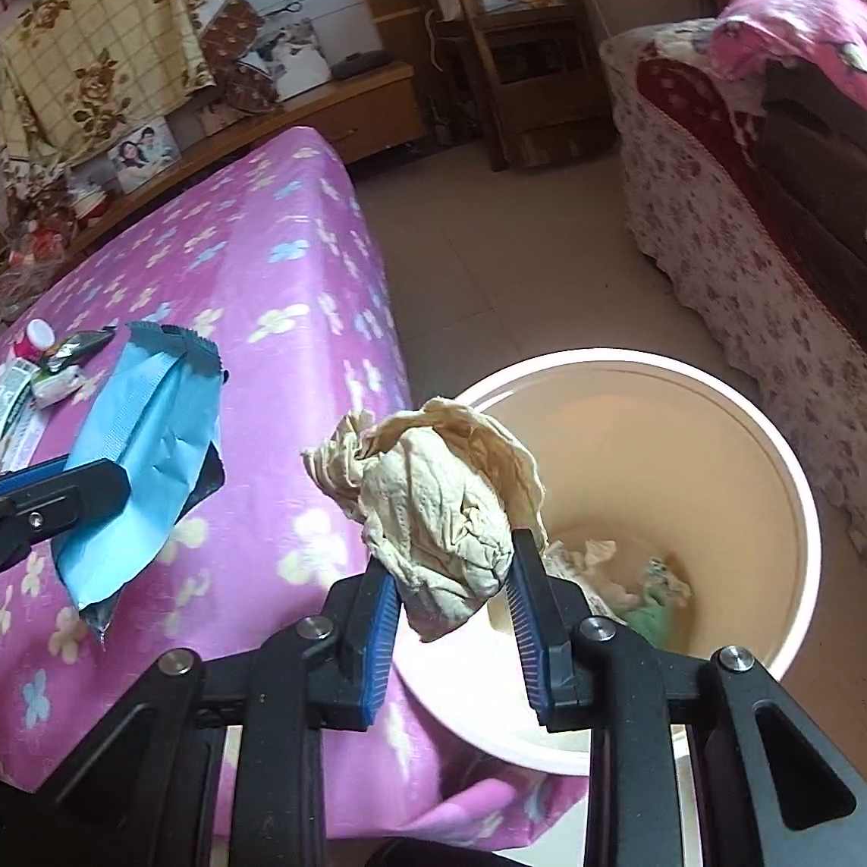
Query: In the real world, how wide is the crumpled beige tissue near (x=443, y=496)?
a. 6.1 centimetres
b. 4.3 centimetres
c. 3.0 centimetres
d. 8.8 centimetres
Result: b. 4.3 centimetres
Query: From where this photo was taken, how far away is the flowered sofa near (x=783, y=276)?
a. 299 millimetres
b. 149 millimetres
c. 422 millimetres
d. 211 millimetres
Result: c. 422 millimetres
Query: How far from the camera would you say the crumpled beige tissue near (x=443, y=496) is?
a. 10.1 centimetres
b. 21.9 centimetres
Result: a. 10.1 centimetres
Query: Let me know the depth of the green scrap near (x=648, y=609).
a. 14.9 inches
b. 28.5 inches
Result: a. 14.9 inches
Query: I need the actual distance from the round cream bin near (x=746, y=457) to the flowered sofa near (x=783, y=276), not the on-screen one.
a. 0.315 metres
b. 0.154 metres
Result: a. 0.315 metres
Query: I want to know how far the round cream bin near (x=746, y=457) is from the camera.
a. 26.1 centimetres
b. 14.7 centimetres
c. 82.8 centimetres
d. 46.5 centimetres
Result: a. 26.1 centimetres
